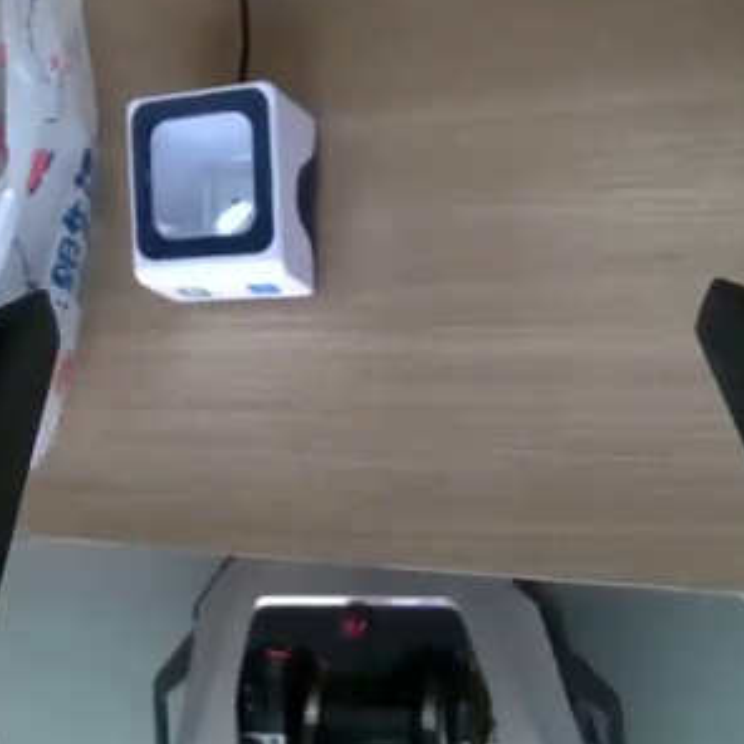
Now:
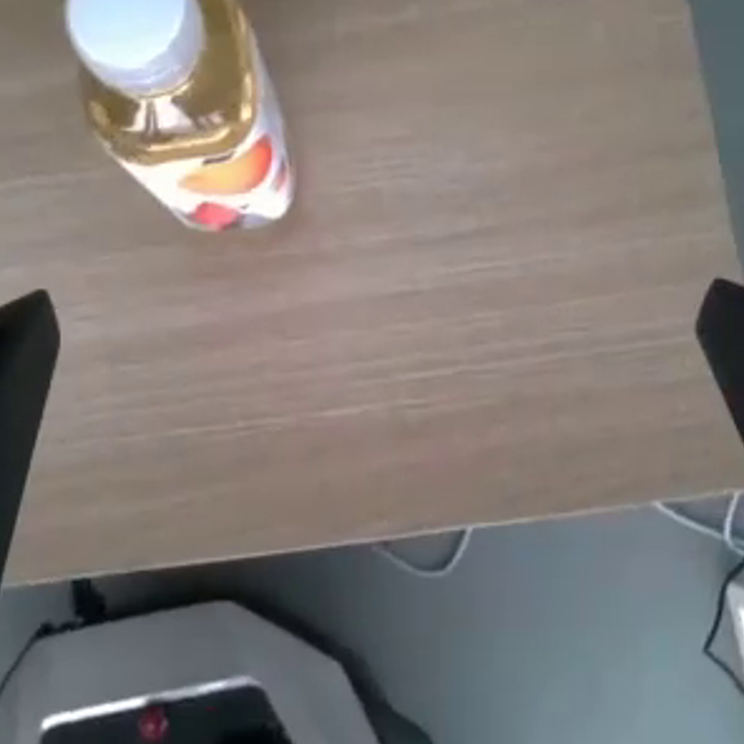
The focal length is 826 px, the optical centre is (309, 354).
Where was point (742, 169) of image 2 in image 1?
out of view
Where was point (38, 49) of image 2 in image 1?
[659, 63]
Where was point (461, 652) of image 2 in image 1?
out of view
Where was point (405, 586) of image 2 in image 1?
out of view
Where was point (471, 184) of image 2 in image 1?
out of view
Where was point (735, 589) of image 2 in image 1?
out of view
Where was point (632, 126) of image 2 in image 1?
out of view
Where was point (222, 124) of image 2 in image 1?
out of view
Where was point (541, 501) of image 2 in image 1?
out of view
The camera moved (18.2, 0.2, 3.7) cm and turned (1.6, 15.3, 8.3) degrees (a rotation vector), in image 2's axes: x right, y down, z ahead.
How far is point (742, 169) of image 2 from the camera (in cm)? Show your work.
In image 1: out of view, so can't triangulate
Estimated depth ~ 109.0 cm
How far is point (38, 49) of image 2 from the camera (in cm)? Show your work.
In image 1: (659, 63)
Lens distortion: small
Without the rotation = (659, 63) rotated by (-1.6, -15.3, -8.3) degrees = (379, 78)
Parallax in x = 379 - 38 = 341 px
Pixels from centre = 379 - 309 = 70 px
Depth = (focal length * move right - pixels from centre * move ahead) / parallax = (826 * 18.2 - 70 * 3.7) / 341 = (15033.2 - 259) / 341 = 14774.2 / 341 = 43.3 cm
